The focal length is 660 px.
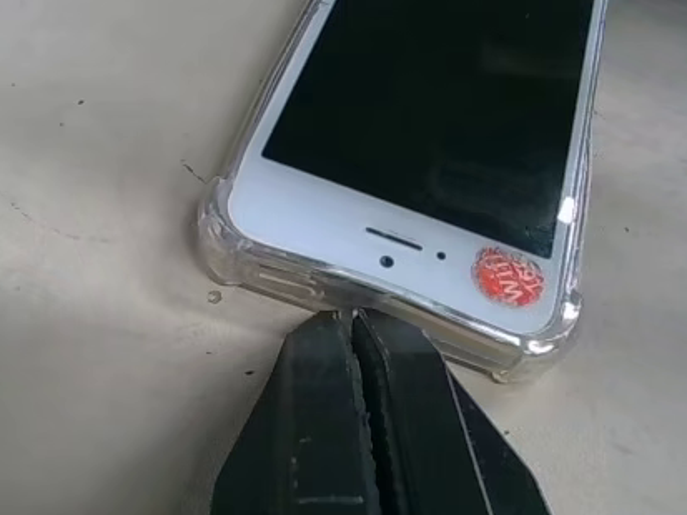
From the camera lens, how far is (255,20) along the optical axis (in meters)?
0.138

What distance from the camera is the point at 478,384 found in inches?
4.14

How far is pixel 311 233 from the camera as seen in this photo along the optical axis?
0.101 m

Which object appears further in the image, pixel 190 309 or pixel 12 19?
pixel 12 19

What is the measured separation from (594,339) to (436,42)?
63 millimetres

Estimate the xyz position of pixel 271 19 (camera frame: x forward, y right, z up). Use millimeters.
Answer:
(139, -15, 50)

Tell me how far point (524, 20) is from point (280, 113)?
0.060 meters

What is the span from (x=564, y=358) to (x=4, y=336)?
0.289 feet

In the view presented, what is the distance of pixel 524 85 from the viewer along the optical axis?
0.130 m

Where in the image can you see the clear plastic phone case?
(225, 248)

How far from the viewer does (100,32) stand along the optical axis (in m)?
0.127

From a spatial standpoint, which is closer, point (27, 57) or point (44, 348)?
point (44, 348)

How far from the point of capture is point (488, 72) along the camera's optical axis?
12.9 cm

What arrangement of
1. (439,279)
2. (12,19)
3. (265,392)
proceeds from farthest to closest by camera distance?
1. (12,19)
2. (439,279)
3. (265,392)

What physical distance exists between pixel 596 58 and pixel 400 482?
0.111 metres

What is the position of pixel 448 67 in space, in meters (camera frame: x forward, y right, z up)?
(0.128, 0.019, 0.036)

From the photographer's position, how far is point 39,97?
0.380ft

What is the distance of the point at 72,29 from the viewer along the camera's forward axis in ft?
0.414
